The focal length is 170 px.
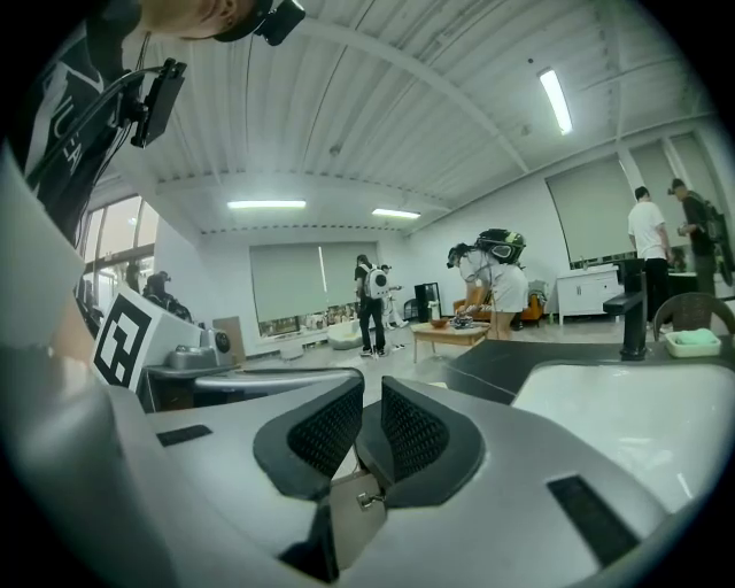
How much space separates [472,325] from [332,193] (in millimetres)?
2931

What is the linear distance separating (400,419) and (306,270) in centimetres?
429.3

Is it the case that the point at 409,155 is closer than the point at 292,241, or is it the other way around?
the point at 409,155

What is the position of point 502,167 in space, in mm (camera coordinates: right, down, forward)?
(2349, -2237, 2171)

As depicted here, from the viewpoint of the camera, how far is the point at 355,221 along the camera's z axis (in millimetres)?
4079

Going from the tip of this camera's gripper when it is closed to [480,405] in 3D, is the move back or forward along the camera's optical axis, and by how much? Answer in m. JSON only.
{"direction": "back", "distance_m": 0.049}

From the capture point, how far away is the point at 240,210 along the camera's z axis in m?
2.570

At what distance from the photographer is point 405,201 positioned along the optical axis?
3.176 m

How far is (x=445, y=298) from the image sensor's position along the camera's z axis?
4240mm

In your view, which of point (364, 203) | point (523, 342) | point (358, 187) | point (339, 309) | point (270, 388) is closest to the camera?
point (270, 388)

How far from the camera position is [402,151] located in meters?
1.965

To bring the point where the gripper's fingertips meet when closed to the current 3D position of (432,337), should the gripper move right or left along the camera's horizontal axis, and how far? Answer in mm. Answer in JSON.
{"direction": "right", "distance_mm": 740}

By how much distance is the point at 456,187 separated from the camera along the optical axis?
2.953 metres

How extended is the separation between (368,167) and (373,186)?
466 mm

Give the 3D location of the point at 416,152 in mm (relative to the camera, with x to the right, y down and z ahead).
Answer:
(673, -2010, 1996)

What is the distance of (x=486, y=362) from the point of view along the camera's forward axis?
34.6cm

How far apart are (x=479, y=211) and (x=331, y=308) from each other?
4.125m

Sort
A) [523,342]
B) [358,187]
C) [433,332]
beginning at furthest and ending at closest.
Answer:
[358,187] > [433,332] > [523,342]

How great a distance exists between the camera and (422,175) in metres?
2.554

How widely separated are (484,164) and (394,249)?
124.21 inches

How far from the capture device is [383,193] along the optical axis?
2.798m

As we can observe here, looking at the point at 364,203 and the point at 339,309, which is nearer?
the point at 364,203

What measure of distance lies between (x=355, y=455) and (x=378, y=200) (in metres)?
3.541

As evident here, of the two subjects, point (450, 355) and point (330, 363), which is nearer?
point (450, 355)

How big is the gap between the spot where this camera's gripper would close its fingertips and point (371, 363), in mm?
2532

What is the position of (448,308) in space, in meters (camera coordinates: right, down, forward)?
(2.041, 0.361, 4.189)

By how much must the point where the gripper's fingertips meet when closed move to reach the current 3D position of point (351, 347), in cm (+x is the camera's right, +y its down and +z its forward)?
(-31.0, 96.2, 310.4)
